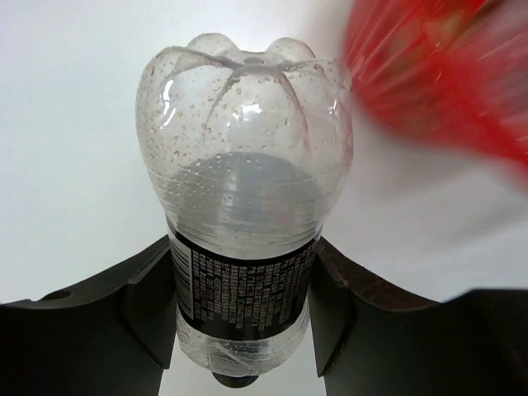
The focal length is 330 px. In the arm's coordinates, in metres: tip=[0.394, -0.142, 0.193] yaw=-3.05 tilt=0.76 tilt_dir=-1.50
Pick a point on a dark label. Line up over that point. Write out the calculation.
Dark label: at (232, 299)
Where the gripper would land: (246, 237)
Gap right in the picture ≈ -0.003 m
Gap up in the picture ≈ -0.009 m
Picture right, in the arm's axes = (cos(yaw), sin(yaw)) = (cos(-3.05), sin(-3.05)) = (-0.996, -0.091)
Picture up, in the arm's axes = (-sin(yaw), cos(yaw)) = (0.091, -0.996)
Move = gap right * picture right + gap up * picture up = -0.003 * (-0.996, -0.091) + (-0.009) * (0.091, -0.996) = (0.002, 0.009) m
New position = tip + move = (0.394, -0.142) + (0.002, 0.009) = (0.396, -0.133) m
Distance to move = sqrt(0.002^2 + 0.009^2) = 0.009 m
Lined up to begin with (within 0.02 m)? 0.009 < 0.02, so yes
